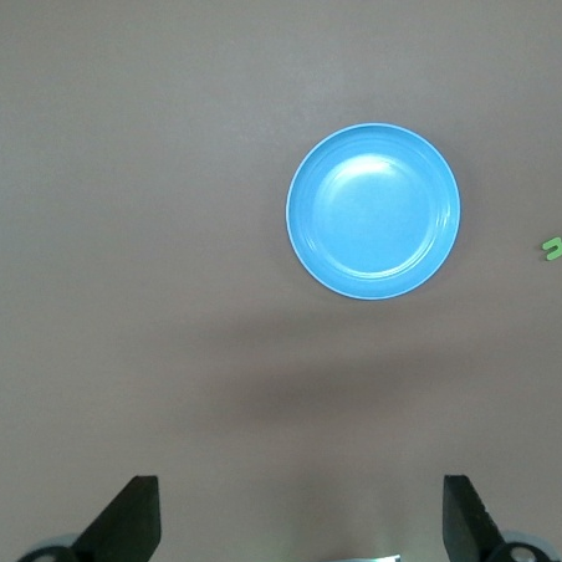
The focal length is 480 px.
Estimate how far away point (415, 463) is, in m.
0.64
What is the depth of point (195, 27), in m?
0.52
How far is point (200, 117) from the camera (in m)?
0.54
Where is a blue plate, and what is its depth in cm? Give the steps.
Pixel: (374, 205)
Endpoints: (333, 290), (412, 133)
Span in the image = √((412 - 333)² + (290 - 133)²) = 176 px
True span ≈ 19.6 cm
Distance from the camera = focal length · true span / span in the image = 480 · 19.6 / 176 = 53.5 cm
